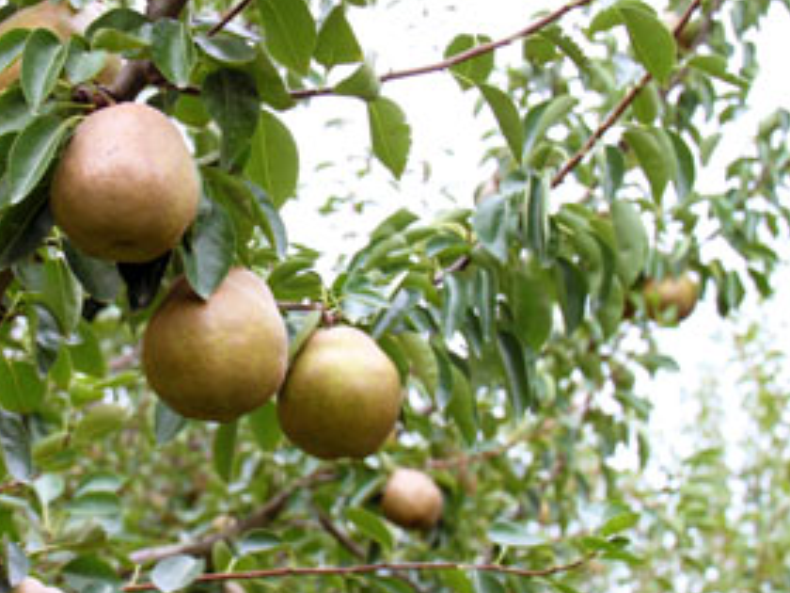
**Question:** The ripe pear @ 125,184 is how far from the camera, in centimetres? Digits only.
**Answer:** 103.0

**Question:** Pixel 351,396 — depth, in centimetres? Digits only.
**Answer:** 118.2

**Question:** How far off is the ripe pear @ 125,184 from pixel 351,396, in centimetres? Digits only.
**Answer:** 22.3

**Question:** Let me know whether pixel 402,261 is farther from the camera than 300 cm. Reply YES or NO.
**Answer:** NO

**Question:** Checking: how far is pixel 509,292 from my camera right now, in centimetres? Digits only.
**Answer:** 136.3

